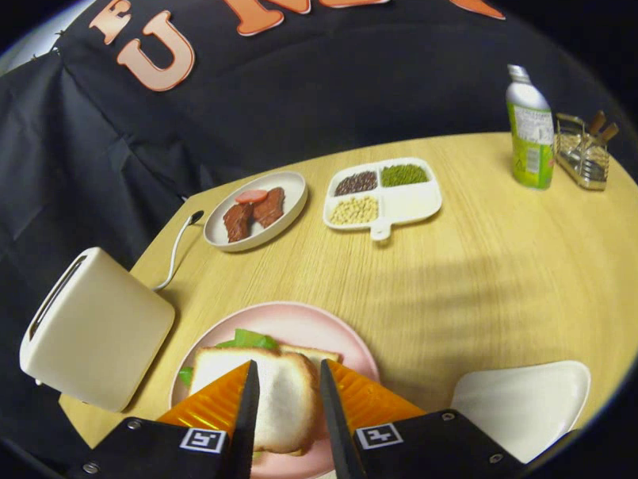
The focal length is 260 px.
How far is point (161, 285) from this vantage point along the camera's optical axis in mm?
404

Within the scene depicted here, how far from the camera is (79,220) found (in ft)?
2.256

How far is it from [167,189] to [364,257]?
1.002 m

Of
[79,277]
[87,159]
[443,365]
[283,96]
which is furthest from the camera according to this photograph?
[87,159]

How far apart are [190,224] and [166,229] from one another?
137 mm

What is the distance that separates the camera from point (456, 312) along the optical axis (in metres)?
0.197

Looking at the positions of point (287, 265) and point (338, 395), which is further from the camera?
point (287, 265)

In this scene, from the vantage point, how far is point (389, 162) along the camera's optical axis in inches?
16.06

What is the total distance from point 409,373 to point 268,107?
2.294 ft

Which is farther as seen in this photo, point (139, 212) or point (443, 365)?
point (139, 212)

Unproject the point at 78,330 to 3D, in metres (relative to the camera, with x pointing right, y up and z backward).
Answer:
(-0.263, -0.110, -0.176)

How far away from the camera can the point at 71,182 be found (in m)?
0.639

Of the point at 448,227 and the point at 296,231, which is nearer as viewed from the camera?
the point at 448,227

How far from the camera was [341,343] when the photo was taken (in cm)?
19.7

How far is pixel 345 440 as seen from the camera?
62 millimetres

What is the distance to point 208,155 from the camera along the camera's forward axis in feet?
2.757

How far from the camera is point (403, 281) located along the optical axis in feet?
0.804

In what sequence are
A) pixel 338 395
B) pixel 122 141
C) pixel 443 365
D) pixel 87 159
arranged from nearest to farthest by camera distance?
pixel 338 395 → pixel 443 365 → pixel 87 159 → pixel 122 141

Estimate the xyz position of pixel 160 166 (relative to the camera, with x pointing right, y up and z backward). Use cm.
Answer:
(-63.5, 36.3, -88.9)

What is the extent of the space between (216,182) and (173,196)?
0.224 meters

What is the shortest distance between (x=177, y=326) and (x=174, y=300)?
69mm

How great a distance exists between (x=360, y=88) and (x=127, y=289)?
607 mm

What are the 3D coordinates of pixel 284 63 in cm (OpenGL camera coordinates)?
(-6.1, 46.8, -46.5)
